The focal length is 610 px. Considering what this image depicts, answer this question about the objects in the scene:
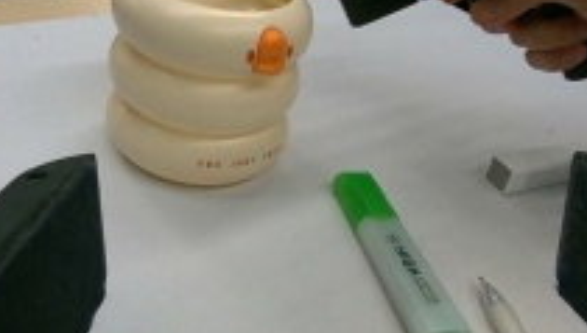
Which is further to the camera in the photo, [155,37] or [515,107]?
[515,107]

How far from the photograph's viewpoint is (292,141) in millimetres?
387

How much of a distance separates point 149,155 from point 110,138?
0.049 meters

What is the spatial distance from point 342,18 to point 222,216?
334 mm

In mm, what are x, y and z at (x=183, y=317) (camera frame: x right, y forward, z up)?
(-46, 254, -63)

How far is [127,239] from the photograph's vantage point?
28.3 centimetres

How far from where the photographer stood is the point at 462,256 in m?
0.329

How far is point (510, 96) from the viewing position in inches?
20.42

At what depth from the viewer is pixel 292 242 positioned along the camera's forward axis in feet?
1.008

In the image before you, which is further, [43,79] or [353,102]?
[353,102]

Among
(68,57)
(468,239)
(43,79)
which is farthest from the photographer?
(68,57)

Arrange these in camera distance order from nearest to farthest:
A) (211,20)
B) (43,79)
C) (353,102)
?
(211,20)
(43,79)
(353,102)

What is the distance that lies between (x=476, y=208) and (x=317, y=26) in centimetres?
25.8

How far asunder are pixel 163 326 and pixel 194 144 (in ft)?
0.308

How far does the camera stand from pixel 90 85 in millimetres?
389

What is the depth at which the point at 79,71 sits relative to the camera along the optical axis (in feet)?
1.311

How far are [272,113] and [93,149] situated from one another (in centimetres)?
10.5

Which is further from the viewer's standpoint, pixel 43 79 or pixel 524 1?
pixel 43 79

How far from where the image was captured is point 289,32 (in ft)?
0.944

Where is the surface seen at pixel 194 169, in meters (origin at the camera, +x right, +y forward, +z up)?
(-0.051, 0.309, -0.001)

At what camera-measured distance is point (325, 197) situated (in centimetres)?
34.4

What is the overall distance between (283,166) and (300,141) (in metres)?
0.034

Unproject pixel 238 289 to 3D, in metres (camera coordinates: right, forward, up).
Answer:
(-0.025, 0.274, -0.055)
